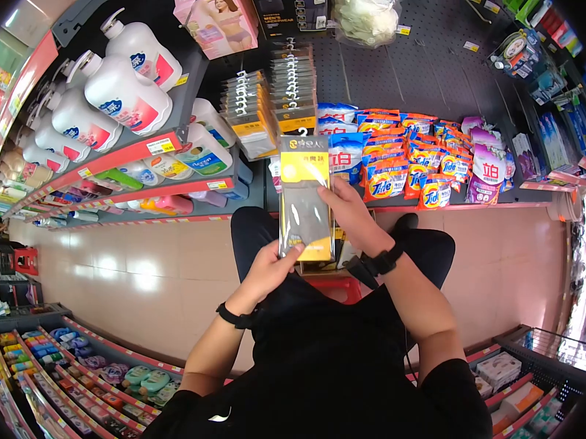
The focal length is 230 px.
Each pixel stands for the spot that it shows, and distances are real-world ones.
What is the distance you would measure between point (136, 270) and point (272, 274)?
146.0 centimetres

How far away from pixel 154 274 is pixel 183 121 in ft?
4.749

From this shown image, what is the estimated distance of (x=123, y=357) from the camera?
103.8 cm

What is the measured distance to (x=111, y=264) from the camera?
134.8 centimetres

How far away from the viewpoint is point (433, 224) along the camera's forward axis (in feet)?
3.625

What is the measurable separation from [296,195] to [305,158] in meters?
0.073

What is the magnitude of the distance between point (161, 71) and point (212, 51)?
129 millimetres

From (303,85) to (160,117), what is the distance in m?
0.321

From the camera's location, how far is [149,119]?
0.305m

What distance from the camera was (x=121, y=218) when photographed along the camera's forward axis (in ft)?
3.946

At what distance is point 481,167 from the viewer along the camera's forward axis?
0.784 metres

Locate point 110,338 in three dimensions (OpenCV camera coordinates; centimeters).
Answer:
(-126.1, 83.5, 101.1)

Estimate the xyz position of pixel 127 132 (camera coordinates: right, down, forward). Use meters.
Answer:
(-0.346, -0.185, 0.354)

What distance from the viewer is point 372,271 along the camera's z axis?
0.384 metres

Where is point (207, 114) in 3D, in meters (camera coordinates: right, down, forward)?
(-0.200, -0.248, 0.462)

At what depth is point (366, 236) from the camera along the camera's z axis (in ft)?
1.170

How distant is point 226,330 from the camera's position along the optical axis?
0.355m
